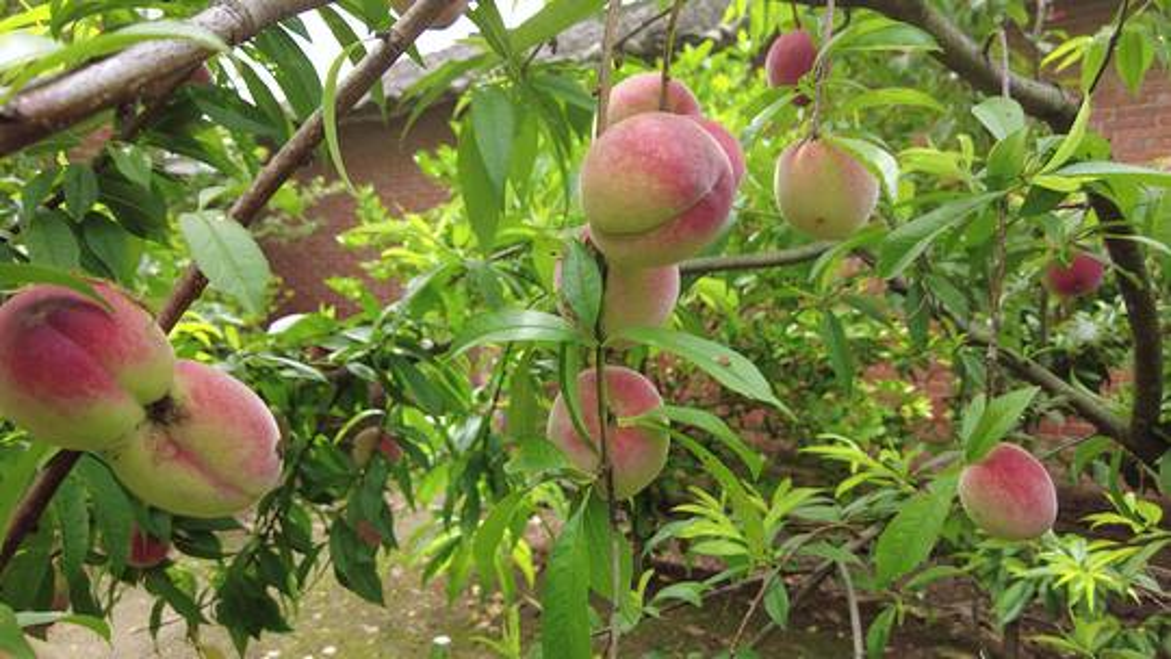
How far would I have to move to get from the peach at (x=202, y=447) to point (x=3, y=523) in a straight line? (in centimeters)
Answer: The straight-line distance between the peach at (x=202, y=447) and point (x=3, y=523) is 8.7 cm.
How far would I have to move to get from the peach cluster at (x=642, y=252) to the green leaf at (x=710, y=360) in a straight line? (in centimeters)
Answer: The straight-line distance between the peach cluster at (x=642, y=252) and the green leaf at (x=710, y=360) is 5.8 cm.
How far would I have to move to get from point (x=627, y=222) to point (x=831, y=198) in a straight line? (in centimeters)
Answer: The straight-line distance between point (x=627, y=222) and point (x=831, y=198) is 17.9 cm.
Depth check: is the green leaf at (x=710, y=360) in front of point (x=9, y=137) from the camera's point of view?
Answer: No
